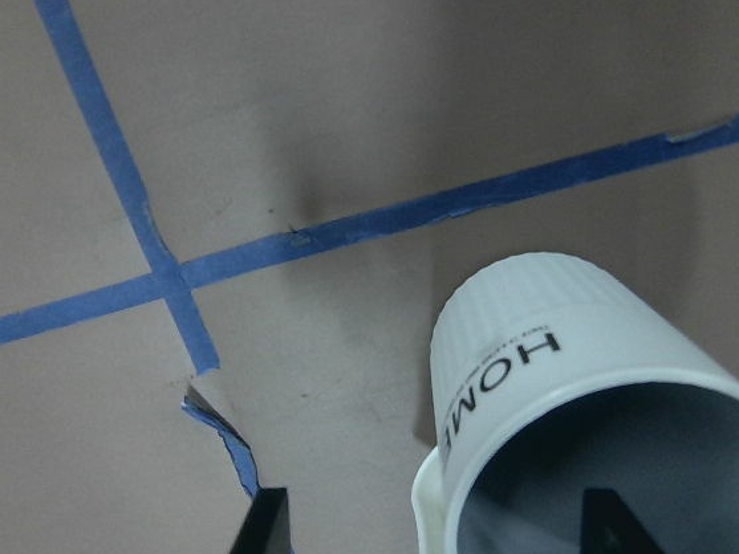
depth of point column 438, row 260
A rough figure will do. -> Approximately 21 cm.
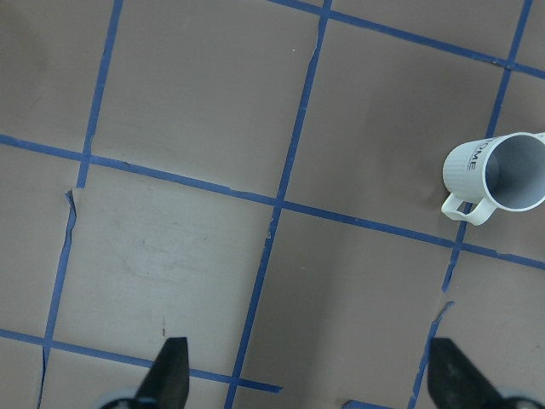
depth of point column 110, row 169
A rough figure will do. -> Approximately 48 cm.
